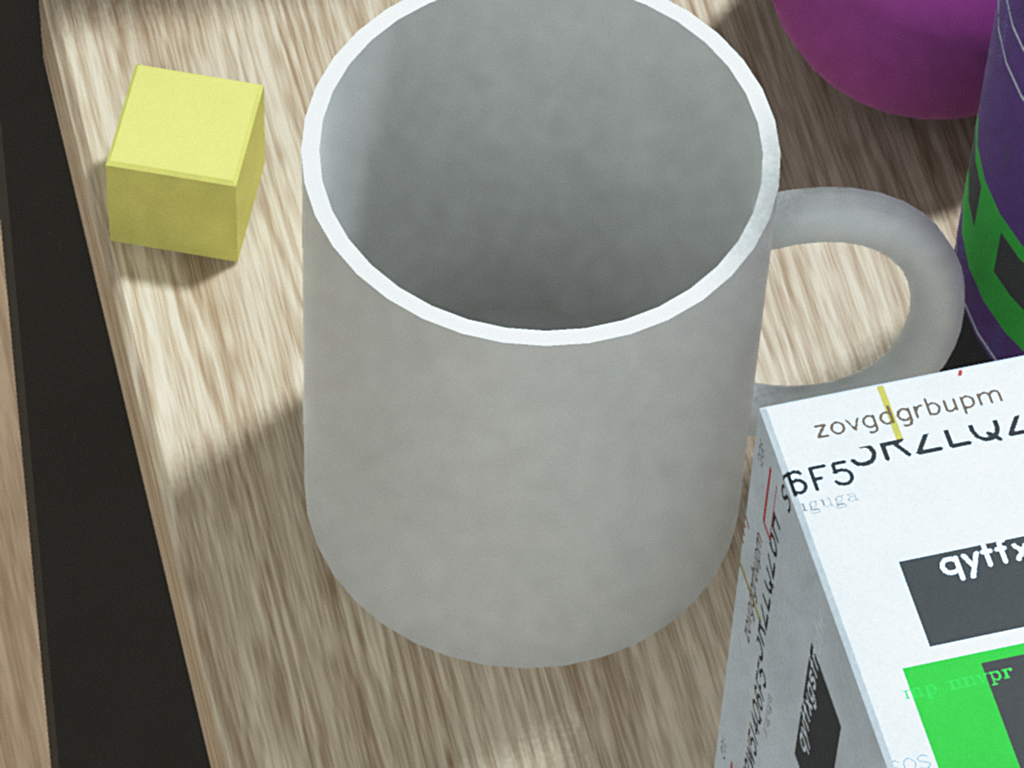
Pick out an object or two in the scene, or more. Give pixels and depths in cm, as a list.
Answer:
- mug (553, 227): 90.6 cm

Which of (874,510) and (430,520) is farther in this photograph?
(430,520)

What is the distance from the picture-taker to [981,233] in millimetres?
864

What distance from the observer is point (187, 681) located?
1.212 metres

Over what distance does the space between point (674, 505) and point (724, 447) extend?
0.014m

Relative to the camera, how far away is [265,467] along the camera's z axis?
909 mm

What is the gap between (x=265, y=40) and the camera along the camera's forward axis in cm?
96.9

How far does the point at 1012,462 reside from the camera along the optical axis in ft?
2.247

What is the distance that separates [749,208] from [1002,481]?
0.174 metres

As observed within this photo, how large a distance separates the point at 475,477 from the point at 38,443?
295mm

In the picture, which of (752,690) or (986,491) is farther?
(752,690)

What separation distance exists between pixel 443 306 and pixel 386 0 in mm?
85

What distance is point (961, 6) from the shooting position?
2.996 ft

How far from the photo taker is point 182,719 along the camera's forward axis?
4.021 ft

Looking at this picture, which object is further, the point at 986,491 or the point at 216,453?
the point at 216,453

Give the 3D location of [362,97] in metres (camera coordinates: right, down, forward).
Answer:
(-0.026, -0.051, 0.849)

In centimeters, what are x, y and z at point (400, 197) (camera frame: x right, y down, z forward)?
(-2.1, -3.4, 88.5)

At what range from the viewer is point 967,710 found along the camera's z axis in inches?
26.01
